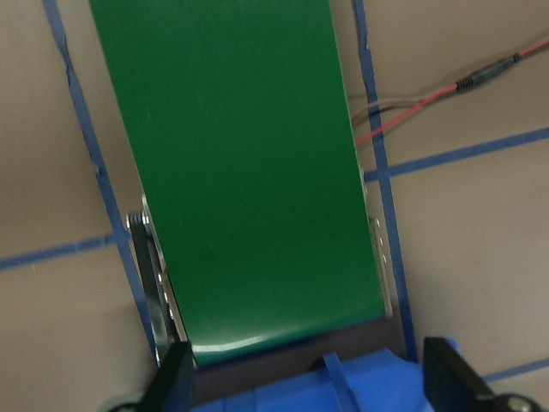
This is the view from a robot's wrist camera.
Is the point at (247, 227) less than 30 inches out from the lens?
Yep
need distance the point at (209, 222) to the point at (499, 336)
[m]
Roughly 0.322 metres
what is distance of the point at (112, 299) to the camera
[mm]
Roughly 361 millimetres
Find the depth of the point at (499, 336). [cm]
Roughly 40.3 centimetres
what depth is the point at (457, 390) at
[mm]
Roughly 118 millimetres
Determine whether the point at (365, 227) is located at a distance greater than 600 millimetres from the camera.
Nope
